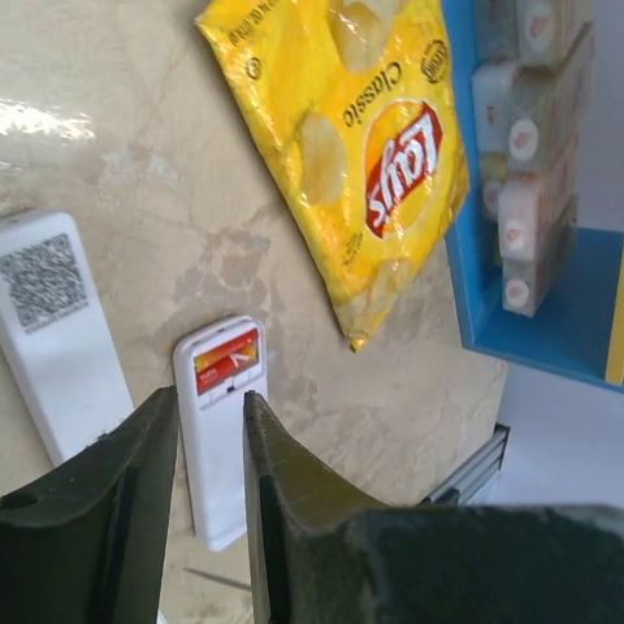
Prompt: how far sideways is the orange battery located at <238, 360> from the tool tip
Response: right by 0.009 m

Prompt: Give me the range from the camera to the QR label.
Options: 0.170 m | 0.250 m
Response: 0.170 m

Prompt: how far left-right is the yellow chips bag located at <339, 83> relative to the hand
Options: left by 0.065 m | right by 0.065 m
Response: right by 0.065 m

Prompt: Is the QR label left or right of the gripper, and by how much?
Options: left by 0.057 m | right by 0.057 m
Response: left by 0.057 m

